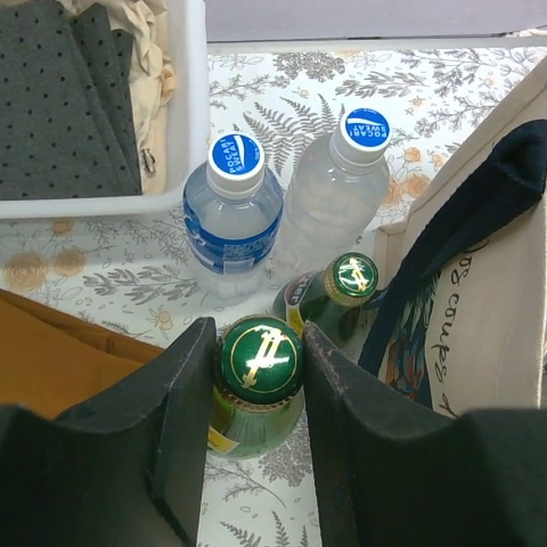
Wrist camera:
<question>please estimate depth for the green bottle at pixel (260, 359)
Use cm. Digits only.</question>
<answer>12.4</answer>
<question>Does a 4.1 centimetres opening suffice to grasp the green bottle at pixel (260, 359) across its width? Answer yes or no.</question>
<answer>Yes</answer>
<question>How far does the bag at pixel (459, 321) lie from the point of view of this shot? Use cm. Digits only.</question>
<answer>22.7</answer>
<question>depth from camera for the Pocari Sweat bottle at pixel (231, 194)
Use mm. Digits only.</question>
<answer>238</answer>
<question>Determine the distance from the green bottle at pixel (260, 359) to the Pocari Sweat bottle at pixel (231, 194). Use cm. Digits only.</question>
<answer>13.3</answer>
